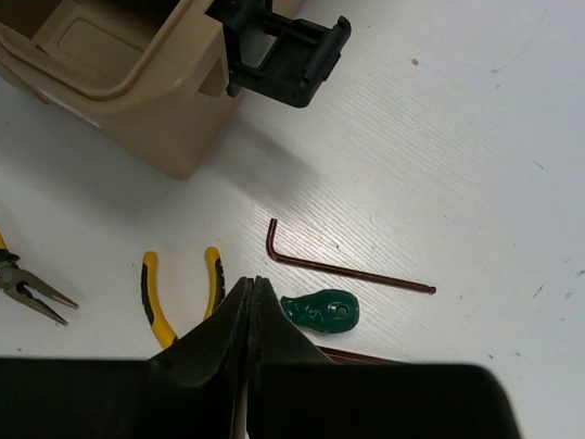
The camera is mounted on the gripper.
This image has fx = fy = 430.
### More than 20 cm between the camera and the point at column 522, row 125?
A. No B. Yes
B. Yes

### how far is the point at column 232, row 155 from the point at column 484, row 298 in real life
A. 45.3 cm B. 24.4 cm C. 7.1 cm D. 13.2 cm
B. 24.4 cm

### Is the point at column 0, row 264 more remote from the camera than the point at column 150, row 48?
A. Yes B. No
A. Yes

